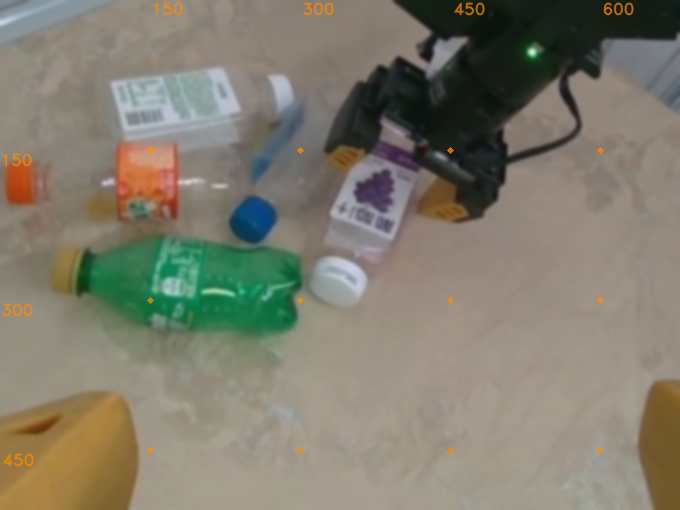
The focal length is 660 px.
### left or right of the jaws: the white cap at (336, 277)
Left.

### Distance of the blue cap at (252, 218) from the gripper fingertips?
Roughly 40 centimetres.

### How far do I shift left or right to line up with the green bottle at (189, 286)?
12 centimetres to the left.

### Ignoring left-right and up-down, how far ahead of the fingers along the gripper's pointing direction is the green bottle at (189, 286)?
Roughly 27 centimetres.

